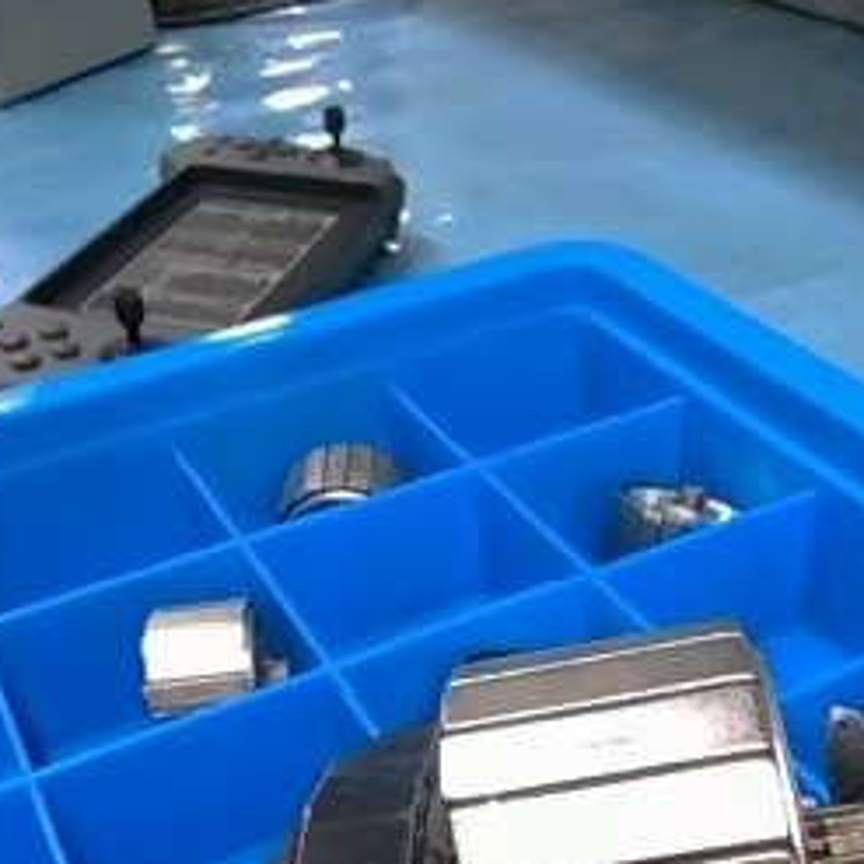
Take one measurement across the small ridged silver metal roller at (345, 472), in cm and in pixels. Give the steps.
Actual size: about 2.6 cm
Edge pixels: (281, 489), (392, 460)
Size in pixels = sqrt((392 - 281)^2 + (489 - 460)^2) = 115 px
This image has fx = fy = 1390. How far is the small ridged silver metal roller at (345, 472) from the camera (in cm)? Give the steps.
Distance = focal length * actual size / size in pixels = 1390 * 2.6 / 115 = 31.4 cm
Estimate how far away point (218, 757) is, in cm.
24.6
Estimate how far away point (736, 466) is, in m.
0.309
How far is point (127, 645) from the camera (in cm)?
28.2
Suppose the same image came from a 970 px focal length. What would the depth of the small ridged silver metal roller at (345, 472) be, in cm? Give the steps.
Distance = focal length * actual size / size in pixels = 970 * 2.6 / 115 = 21.9 cm
